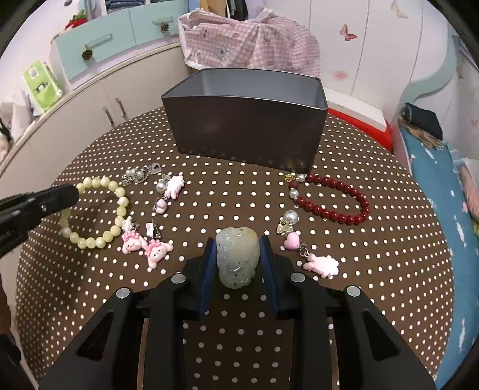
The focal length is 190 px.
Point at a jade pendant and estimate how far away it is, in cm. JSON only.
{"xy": [237, 257], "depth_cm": 11.4}
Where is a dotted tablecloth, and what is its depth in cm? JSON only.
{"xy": [239, 192], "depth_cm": 15.9}
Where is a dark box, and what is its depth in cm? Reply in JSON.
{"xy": [245, 119], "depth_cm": 13.9}
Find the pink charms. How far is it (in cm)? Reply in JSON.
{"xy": [149, 248], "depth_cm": 12.5}
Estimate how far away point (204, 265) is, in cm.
8.9
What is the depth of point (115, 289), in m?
0.110
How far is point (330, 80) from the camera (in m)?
1.046
